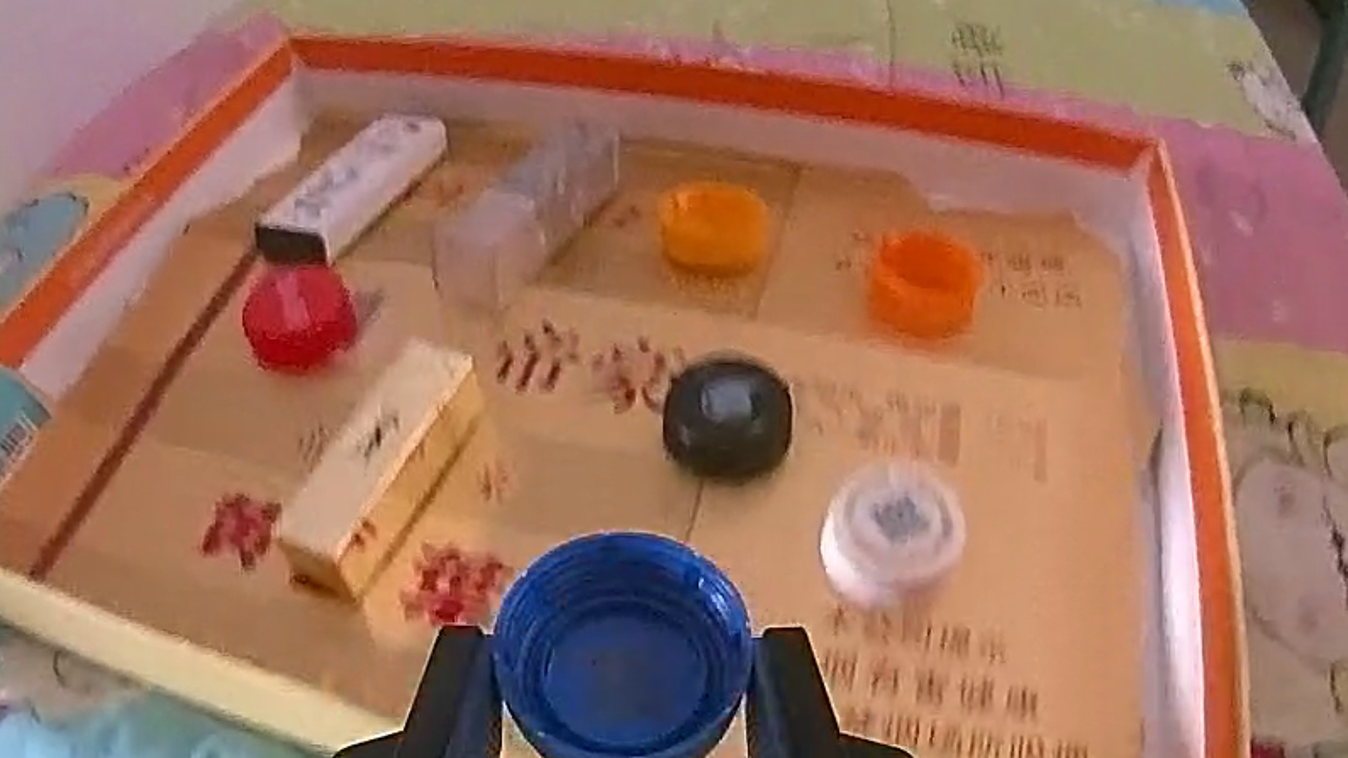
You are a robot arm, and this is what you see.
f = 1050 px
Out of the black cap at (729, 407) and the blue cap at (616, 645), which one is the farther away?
The black cap
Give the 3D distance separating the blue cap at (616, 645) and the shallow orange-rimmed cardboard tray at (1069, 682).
Around 0.121 metres
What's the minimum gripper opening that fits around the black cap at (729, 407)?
Around 0.029 metres
